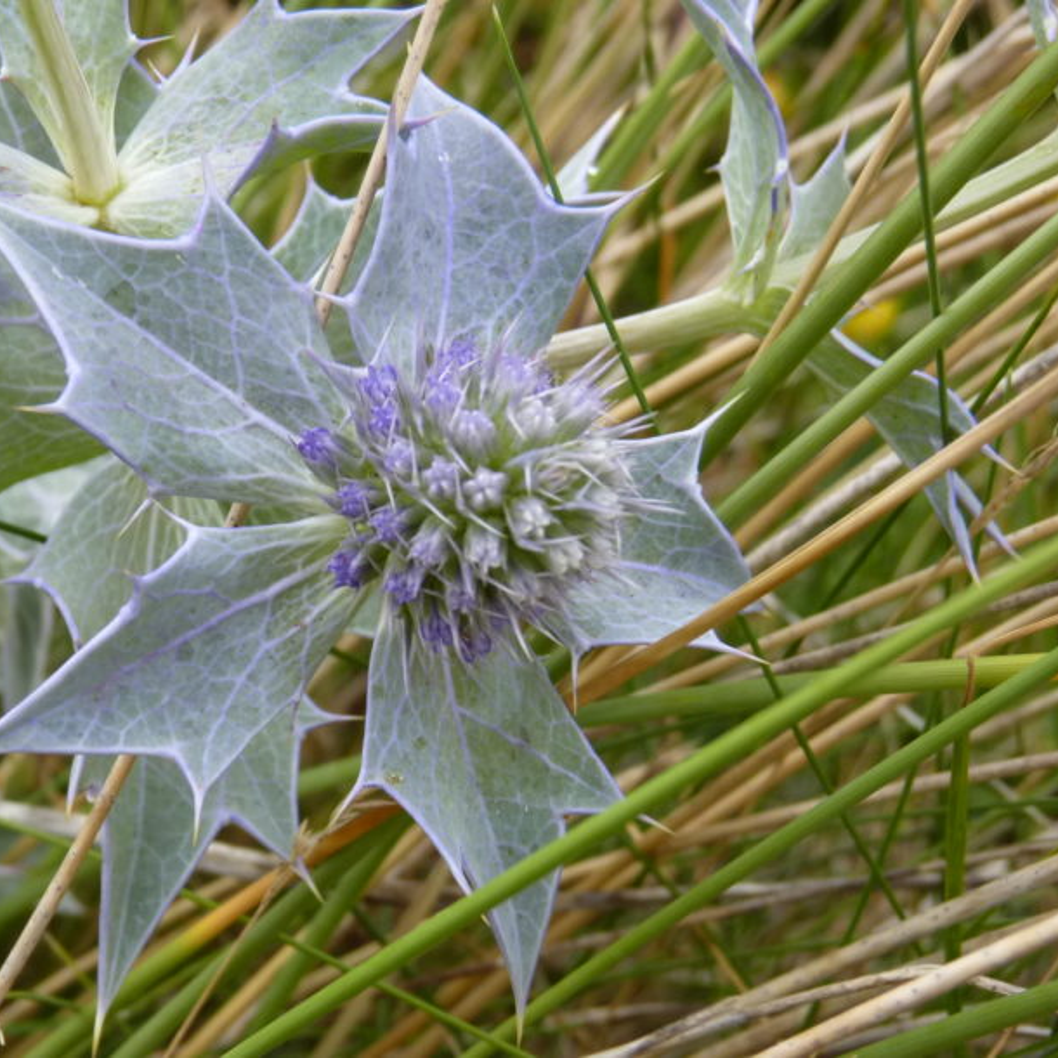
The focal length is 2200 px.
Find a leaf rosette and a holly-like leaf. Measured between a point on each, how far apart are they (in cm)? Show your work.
Leaf rosette: pixel (356, 519), depth: about 18.9 cm
Holly-like leaf: pixel (193, 656), depth: about 18.6 cm
Gap across the image: about 1.8 cm
Depth gap = 18.9 - 18.6 = 0.3 cm
Distance = sqrt(gap across the image^2 + depth gap^2) = sqrt(1.8^2 + 0.3^2) = 1.8 cm
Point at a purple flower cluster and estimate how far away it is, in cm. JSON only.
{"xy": [474, 491], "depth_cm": 18.5}
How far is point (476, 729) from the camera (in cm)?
19.7
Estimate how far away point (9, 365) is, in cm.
20.8
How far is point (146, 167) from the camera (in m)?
0.213
